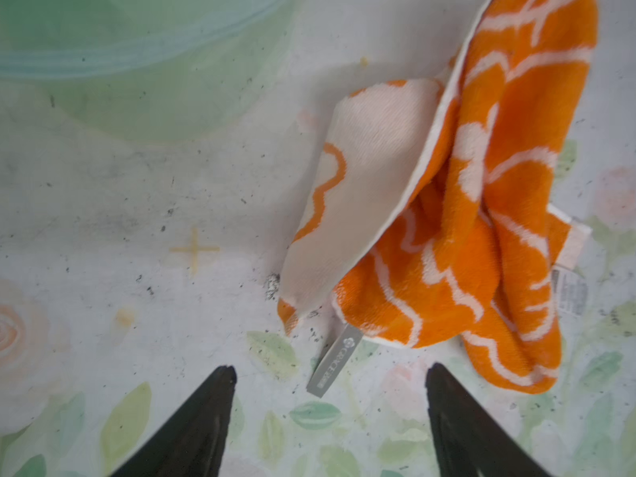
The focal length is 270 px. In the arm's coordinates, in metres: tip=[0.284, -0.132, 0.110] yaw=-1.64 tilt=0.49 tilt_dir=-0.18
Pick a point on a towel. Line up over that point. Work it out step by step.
Towel: pixel (432, 236)
Spot straight below the gripper: (320, 305)
Error right in the image ≈ 0.060 m
Error up in the image ≈ 0.047 m
Image right, in the arm's axes = (cos(yaw), sin(yaw)) = (cos(-1.64), sin(-1.64)) = (-0.069, -0.998)
Image up, in the arm's axes = (-sin(yaw), cos(yaw)) = (0.998, -0.069)
Move = error right * image right + error up * image up = 0.060 * (-0.069, -0.998) + 0.047 * (0.998, -0.069) = (0.043, -0.063) m
New position = tip + move = (0.284, -0.132) + (0.043, -0.063) = (0.327, -0.195) m
Distance to move = sqrt(0.043^2 + (-0.063)^2) = 0.076 m
Lined up before moving (within 0.02 m)? 0.076 >= 0.02, so no
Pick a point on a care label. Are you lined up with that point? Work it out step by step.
Care label: pixel (568, 283)
Spot straight below the gripper: (320, 305)
Error right in the image ≈ 0.197 m
Error up in the image ≈ 0.012 m
Image right, in the arm's axes = (cos(yaw), sin(yaw)) = (cos(-1.64), sin(-1.64)) = (-0.069, -0.998)
Image up, in the arm's axes = (-sin(yaw), cos(yaw)) = (0.998, -0.069)
Move = error right * image right + error up * image up = 0.197 * (-0.069, -0.998) + 0.012 * (0.998, -0.069) = (-0.002, -0.197) m
New position = tip + move = (0.284, -0.132) + (-0.002, -0.197) = (0.282, -0.329) m
Distance to move = sqrt((-0.002)^2 + (-0.197)^2) = 0.197 m
Lined up (within 0.02 m)? 0.197 >= 0.02, so no
